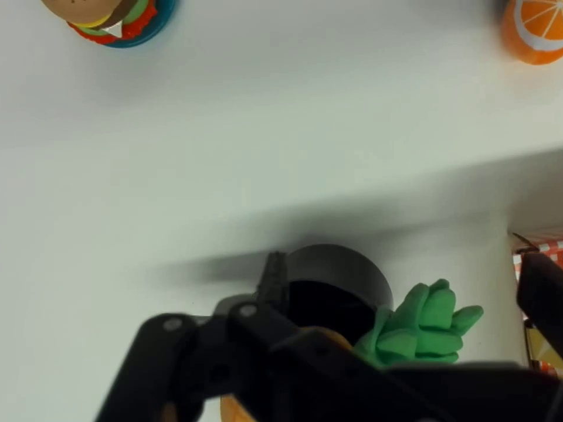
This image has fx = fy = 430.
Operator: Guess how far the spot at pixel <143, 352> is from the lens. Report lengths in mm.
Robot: 101 mm.
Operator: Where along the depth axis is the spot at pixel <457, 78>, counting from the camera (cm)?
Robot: 32.6 cm.
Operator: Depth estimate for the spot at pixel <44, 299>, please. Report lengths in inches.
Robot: 16.9 in.
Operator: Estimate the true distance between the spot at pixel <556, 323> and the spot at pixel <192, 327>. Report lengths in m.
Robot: 0.109 m.
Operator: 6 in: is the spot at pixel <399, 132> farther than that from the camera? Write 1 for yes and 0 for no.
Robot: 1
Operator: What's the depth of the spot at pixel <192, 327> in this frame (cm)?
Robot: 11.0 cm.
